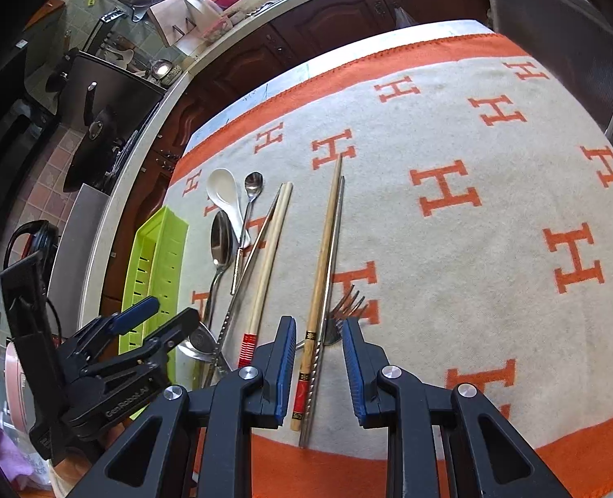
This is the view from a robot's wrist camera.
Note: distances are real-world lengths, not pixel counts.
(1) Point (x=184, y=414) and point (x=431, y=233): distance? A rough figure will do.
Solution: 174mm
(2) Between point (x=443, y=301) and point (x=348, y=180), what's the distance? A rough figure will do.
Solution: 132mm
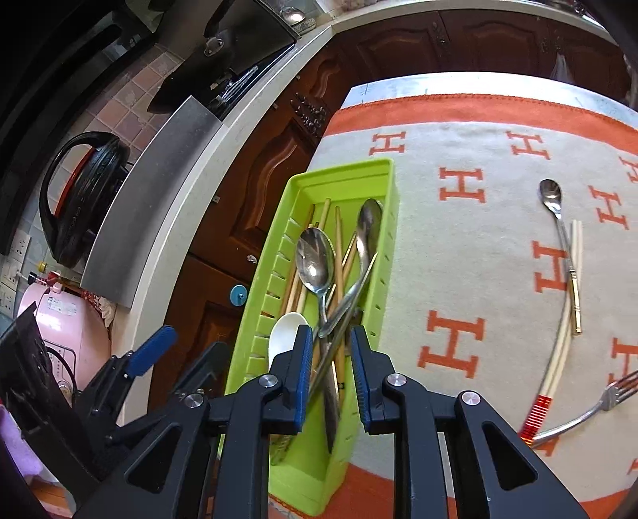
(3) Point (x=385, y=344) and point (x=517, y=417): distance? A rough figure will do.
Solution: 127mm
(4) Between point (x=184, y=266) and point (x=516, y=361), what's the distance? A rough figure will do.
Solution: 396mm
